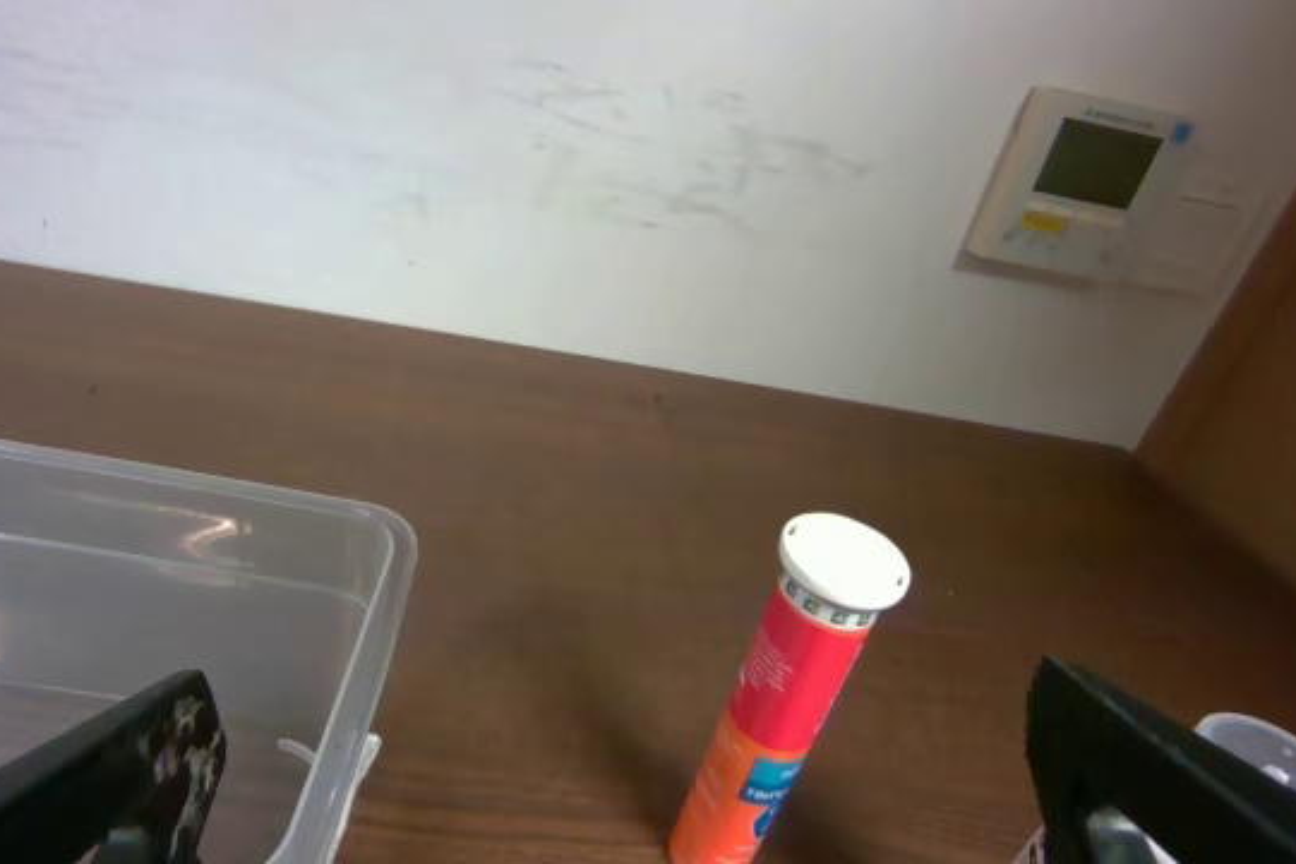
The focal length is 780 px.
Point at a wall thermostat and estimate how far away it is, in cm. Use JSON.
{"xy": [1093, 166], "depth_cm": 58.8}
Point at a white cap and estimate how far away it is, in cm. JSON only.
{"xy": [843, 560], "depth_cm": 19.7}
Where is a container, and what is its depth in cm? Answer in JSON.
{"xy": [54, 574], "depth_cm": 25.3}
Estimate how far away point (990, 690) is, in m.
0.38
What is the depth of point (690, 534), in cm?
44.5
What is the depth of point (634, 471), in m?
0.49
